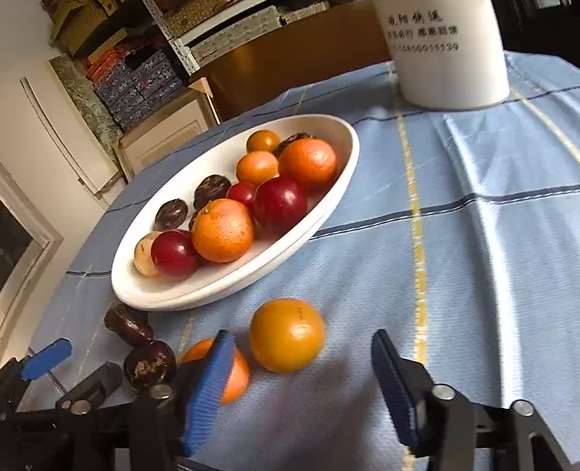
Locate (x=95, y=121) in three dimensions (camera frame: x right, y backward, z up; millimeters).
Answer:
(-1058, -1238, 646)

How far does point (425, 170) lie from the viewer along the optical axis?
0.205m

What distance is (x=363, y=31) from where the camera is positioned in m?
0.828

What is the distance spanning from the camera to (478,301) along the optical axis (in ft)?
0.389

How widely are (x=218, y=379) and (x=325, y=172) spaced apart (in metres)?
0.156

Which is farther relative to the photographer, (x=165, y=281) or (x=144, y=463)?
(x=165, y=281)

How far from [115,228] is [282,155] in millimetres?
388

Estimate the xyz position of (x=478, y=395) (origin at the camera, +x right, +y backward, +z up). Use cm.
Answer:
(7.9, -8.9, -6.6)

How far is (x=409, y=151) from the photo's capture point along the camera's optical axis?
0.233 metres

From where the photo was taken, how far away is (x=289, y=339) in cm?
12.4

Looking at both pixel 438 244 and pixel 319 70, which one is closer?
pixel 438 244

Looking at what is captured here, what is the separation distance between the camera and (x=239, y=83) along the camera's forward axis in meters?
1.052

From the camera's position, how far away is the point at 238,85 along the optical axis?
41.63 inches

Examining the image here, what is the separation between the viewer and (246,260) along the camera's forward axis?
205 millimetres

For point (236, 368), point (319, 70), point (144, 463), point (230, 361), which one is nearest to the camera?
point (144, 463)

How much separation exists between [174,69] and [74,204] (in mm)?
797

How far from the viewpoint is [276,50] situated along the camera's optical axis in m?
0.945

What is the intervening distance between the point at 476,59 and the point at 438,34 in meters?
0.046

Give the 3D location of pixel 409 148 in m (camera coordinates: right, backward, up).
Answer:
(0.105, -0.236, 0.079)

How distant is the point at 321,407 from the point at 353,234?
11.3 cm

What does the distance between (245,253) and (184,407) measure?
0.146 m

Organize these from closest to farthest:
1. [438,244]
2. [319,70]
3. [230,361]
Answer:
1. [230,361]
2. [438,244]
3. [319,70]

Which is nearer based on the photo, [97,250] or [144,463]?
[144,463]
